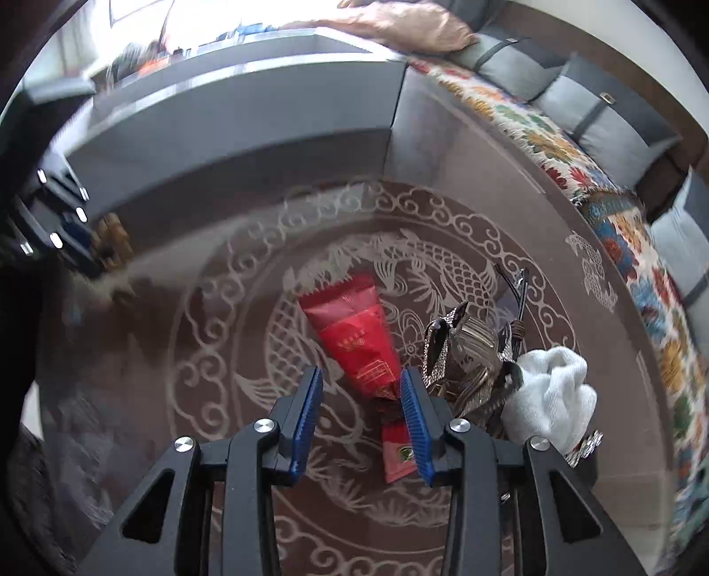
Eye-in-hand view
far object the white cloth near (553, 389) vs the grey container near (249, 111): the grey container
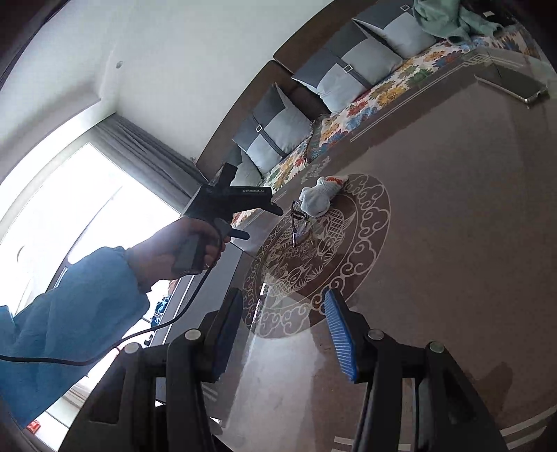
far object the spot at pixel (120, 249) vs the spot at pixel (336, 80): the spot at pixel (336, 80)
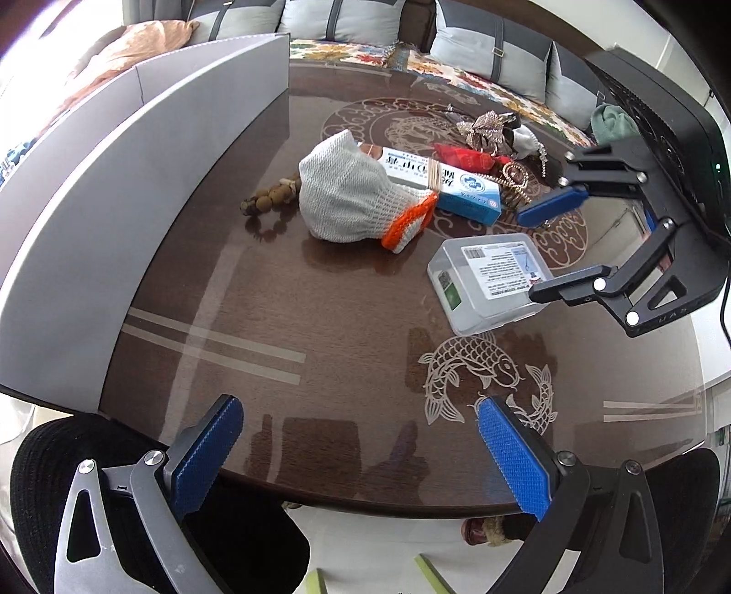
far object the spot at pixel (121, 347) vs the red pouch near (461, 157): the red pouch near (461, 157)
